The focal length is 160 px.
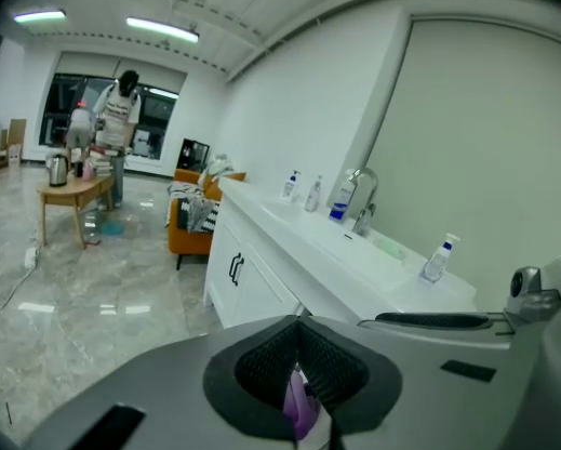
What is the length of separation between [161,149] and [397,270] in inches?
179.35

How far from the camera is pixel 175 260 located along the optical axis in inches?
48.29

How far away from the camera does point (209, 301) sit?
92.4 cm

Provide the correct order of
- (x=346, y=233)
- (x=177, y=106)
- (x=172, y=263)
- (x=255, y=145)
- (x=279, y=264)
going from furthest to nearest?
(x=177, y=106)
(x=255, y=145)
(x=172, y=263)
(x=346, y=233)
(x=279, y=264)

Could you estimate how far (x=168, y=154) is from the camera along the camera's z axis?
327.7 cm

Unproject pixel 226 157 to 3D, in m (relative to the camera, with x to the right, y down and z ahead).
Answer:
(-0.735, -0.914, 2.111)

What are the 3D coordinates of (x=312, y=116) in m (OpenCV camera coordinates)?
(0.211, -0.762, 1.019)

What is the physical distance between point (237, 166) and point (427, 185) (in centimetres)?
188.3

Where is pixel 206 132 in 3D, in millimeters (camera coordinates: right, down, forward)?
(-1711, -2133, 3408)

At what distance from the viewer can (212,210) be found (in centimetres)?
109.3

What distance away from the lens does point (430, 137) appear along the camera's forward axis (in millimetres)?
581

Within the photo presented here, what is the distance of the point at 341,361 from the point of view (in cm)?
5.5

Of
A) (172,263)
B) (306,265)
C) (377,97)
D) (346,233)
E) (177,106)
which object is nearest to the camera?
(306,265)

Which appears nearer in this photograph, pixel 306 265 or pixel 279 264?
pixel 306 265

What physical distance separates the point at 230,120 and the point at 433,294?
10.650 ft

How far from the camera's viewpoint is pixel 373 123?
2.573ft

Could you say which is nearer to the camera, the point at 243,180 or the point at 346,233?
the point at 346,233

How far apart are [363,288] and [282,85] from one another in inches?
75.96

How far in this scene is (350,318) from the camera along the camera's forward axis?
0.783ft

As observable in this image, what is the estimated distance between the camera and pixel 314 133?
0.993m

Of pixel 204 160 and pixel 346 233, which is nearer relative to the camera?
pixel 346 233

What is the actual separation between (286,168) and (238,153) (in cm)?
110.4

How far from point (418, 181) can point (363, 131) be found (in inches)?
15.76
